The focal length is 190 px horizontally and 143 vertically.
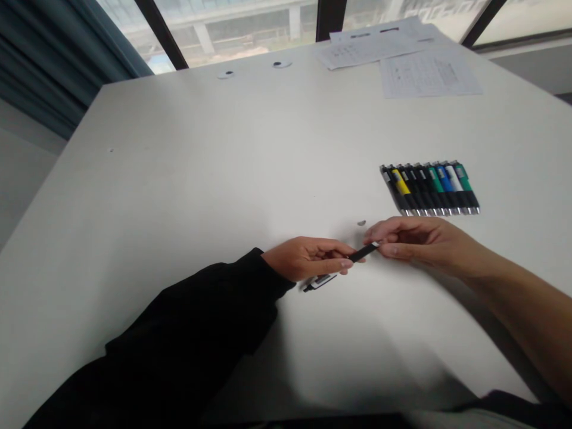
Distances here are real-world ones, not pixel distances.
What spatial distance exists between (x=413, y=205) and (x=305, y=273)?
0.812ft

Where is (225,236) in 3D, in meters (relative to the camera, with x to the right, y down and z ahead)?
(-0.109, 0.054, 0.331)

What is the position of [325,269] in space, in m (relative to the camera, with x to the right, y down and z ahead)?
(0.046, 0.085, 0.221)

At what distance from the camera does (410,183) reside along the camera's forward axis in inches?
13.94

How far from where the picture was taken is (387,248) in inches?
8.44

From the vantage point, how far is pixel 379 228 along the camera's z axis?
0.771 feet

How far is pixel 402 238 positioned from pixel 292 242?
14.9 centimetres

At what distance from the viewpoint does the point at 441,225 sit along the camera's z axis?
0.746 feet

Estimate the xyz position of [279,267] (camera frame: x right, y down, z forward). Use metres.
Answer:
(-0.009, 0.085, 0.225)

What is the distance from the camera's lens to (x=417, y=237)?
9.99 inches

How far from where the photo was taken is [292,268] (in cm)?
22.2

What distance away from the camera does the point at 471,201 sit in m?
0.329

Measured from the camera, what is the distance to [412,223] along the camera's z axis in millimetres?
234

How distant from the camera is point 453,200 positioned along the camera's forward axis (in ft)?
1.090
